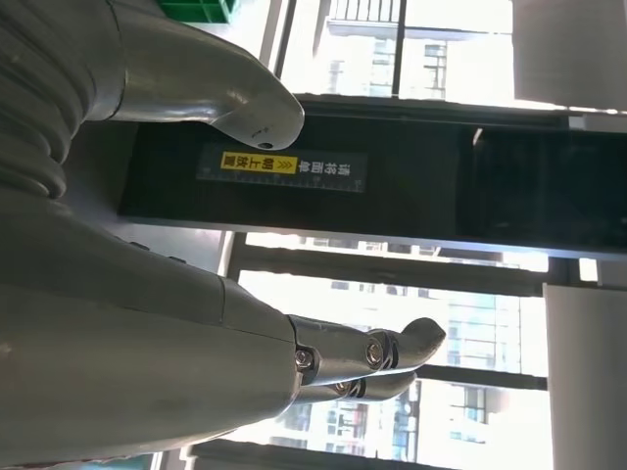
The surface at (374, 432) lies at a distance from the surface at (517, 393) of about 0.698m.
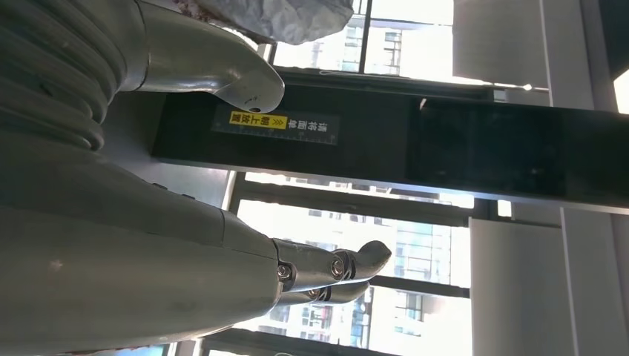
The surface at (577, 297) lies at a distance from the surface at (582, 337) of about 0.169m.
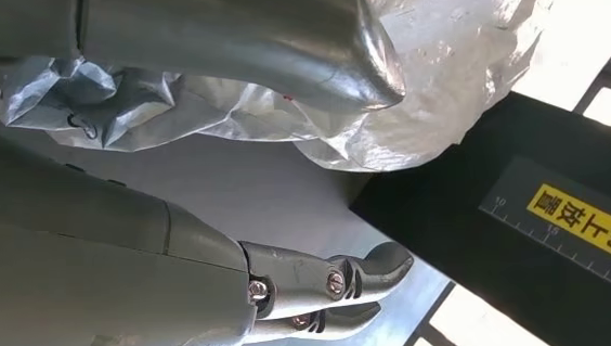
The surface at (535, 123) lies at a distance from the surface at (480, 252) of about 0.092m.
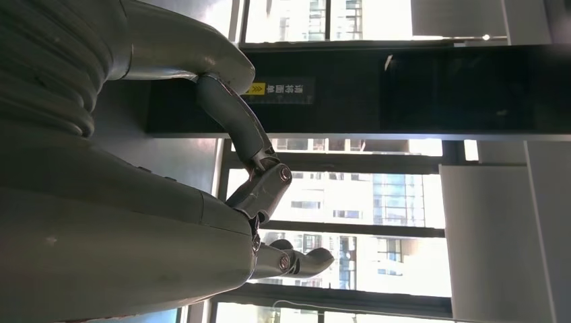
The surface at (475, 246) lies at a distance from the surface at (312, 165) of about 1.160m.
